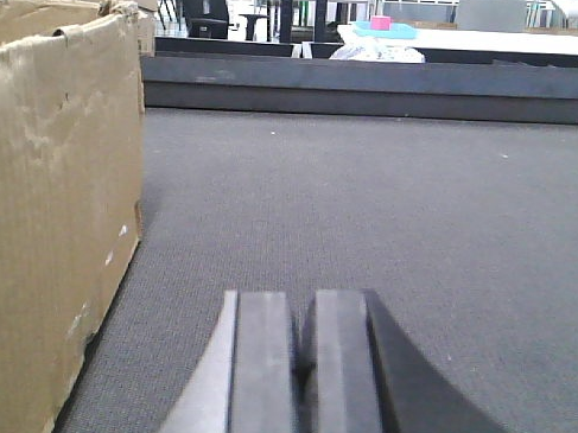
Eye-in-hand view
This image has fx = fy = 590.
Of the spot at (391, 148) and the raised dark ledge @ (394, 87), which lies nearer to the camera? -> The spot at (391, 148).
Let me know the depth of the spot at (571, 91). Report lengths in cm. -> About 89.1 centimeters.
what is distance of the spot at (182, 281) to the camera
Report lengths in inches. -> About 17.5 inches.
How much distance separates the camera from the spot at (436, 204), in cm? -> About 59.4 centimeters.
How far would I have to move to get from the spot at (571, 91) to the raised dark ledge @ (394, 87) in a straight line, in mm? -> About 274 millimeters.
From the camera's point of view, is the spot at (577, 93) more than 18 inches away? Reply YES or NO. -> YES.
